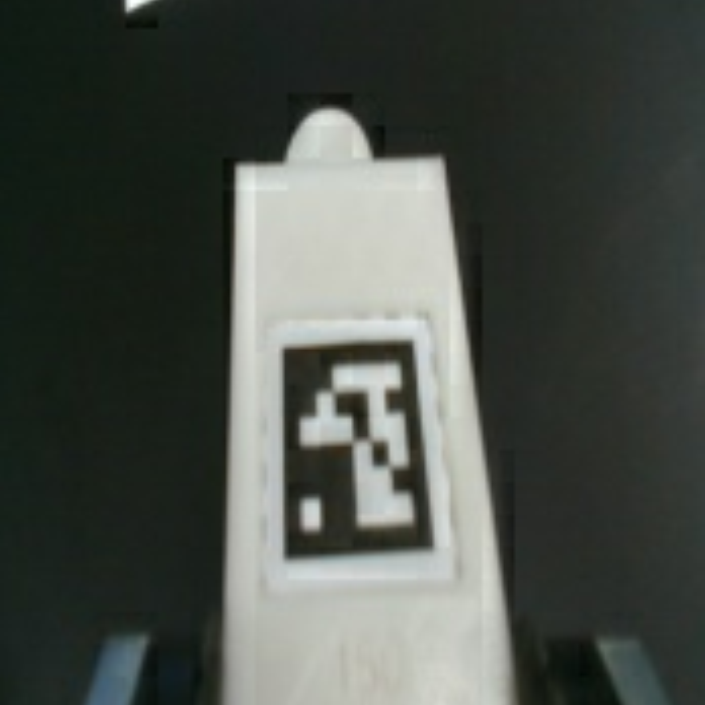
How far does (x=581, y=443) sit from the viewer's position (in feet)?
0.577

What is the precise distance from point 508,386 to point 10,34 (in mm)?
194

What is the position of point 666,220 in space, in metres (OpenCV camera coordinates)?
(0.090, -0.021, 0.188)

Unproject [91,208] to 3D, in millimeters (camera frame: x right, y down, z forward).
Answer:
(-88, -27, 213)

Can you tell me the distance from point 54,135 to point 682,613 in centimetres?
21.1

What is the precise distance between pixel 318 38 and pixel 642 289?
111 mm

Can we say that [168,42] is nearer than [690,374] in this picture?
No

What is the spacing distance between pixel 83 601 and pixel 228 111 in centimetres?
9.9

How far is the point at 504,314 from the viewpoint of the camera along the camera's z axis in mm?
187

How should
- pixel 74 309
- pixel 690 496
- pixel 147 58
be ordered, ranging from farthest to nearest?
pixel 147 58
pixel 74 309
pixel 690 496

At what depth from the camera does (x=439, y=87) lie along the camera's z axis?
0.207 metres

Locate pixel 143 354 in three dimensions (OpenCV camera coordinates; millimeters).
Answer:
(-65, 0, 197)

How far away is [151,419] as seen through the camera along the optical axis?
0.192 metres

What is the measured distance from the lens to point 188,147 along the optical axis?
0.701 feet

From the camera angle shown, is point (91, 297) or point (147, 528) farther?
point (91, 297)

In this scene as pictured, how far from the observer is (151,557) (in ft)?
0.598

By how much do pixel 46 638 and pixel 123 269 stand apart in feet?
0.221

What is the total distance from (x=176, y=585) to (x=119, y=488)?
2.6cm

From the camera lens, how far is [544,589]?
0.553 feet

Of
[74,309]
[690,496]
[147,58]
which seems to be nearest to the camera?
[690,496]

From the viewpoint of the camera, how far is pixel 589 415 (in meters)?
0.177

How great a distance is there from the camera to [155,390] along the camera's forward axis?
194 millimetres

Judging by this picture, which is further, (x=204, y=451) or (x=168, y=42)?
(x=168, y=42)
